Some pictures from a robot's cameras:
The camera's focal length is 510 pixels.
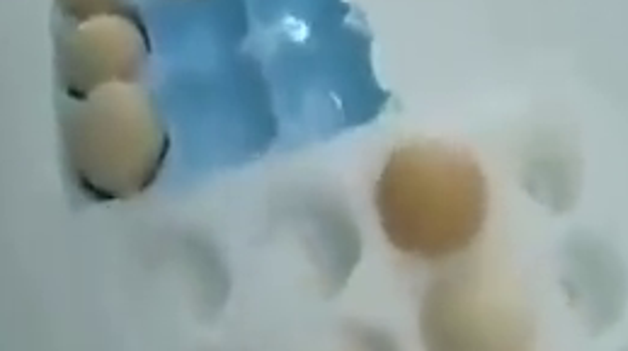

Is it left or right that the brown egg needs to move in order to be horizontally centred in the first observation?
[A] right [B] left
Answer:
[B] left
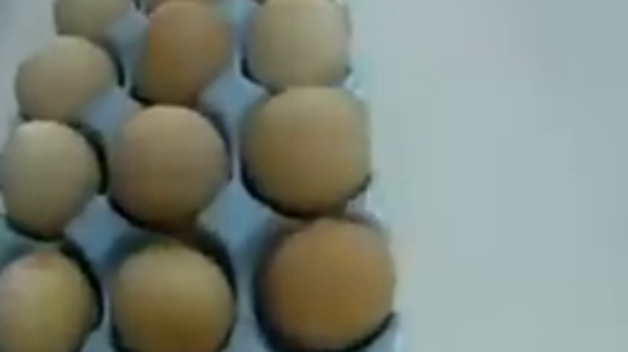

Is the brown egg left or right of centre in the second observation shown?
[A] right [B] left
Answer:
[B] left
